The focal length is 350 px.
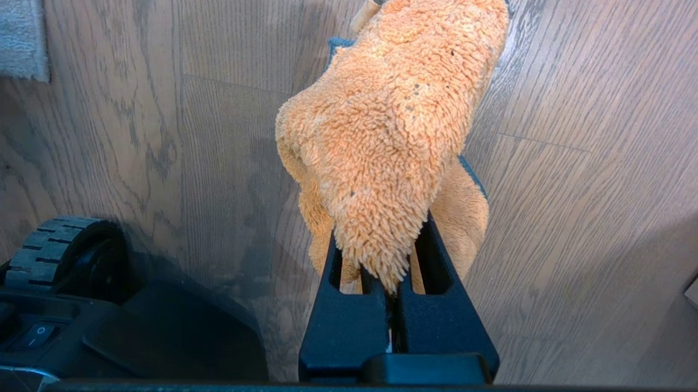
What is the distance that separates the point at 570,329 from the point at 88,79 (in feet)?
2.510

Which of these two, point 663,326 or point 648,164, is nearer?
point 648,164

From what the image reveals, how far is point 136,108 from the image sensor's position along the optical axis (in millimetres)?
429

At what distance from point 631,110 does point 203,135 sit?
53.4 centimetres

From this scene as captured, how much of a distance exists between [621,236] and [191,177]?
59.8 centimetres

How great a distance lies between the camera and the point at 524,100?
422mm

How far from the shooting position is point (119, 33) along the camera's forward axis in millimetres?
393

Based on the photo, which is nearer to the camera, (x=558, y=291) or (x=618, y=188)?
(x=618, y=188)

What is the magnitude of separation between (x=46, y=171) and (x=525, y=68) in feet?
2.057

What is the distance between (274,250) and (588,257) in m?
0.456

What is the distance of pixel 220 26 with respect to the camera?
0.390 metres

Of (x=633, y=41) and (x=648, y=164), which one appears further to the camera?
(x=648, y=164)

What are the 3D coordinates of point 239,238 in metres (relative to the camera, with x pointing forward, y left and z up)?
(0.504, 0.157, -0.063)

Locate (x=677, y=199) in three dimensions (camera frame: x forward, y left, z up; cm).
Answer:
(44.9, -43.4, -0.7)

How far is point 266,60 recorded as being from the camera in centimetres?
40.5

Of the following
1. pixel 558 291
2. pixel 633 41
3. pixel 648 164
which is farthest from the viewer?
pixel 558 291

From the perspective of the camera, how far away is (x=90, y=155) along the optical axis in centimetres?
45.4

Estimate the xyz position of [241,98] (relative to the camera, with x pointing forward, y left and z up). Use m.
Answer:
(0.423, 0.129, 0.117)

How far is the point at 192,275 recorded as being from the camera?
0.532 metres

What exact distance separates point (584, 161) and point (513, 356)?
342mm

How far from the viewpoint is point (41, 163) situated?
459mm

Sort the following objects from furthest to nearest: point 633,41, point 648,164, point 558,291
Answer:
point 558,291 > point 648,164 > point 633,41

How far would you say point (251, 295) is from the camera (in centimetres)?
54.4
